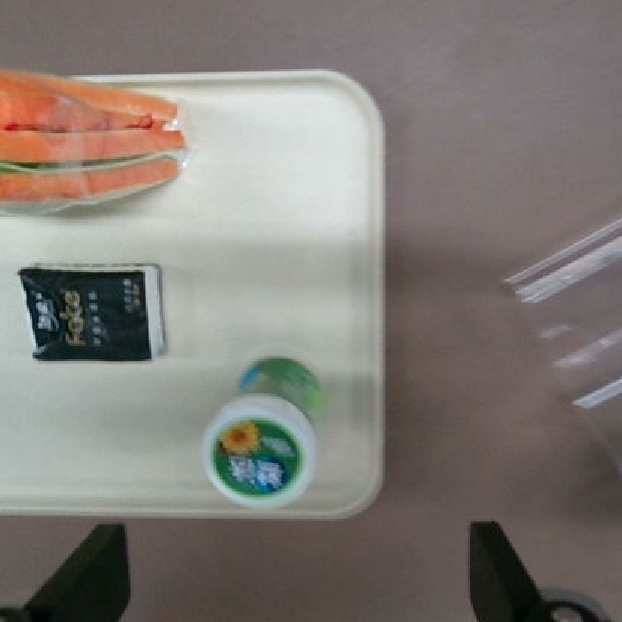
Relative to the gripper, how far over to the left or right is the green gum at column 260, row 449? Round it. It's 3 cm to the left.
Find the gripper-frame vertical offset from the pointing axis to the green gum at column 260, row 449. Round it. The gripper should go 2 cm down.
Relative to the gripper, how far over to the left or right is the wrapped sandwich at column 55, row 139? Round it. It's 11 cm to the left.
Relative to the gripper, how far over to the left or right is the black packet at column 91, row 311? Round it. It's 13 cm to the left.
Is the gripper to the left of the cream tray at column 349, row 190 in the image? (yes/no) yes
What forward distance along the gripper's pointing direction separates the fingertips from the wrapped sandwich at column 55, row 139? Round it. Around 11 cm forward.
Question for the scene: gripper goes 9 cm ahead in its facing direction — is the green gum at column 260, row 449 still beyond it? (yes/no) yes
